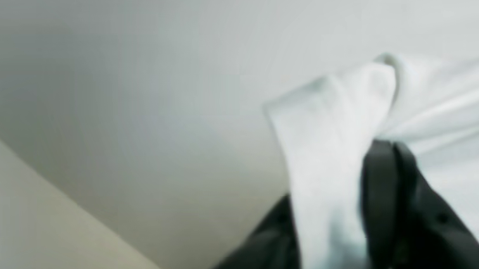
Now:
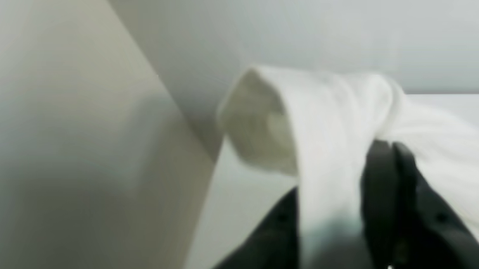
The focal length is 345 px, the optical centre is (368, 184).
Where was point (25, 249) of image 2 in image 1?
out of view
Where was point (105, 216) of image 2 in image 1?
out of view
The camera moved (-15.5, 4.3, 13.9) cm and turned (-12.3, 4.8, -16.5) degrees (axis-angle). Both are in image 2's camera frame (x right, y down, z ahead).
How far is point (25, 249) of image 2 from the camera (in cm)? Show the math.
Same point in image 1: out of view, so can't triangulate
Estimated depth ~ 41.5 cm
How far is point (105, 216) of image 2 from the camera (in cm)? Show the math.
Same point in image 1: out of view, so can't triangulate
Estimated depth ~ 52.3 cm
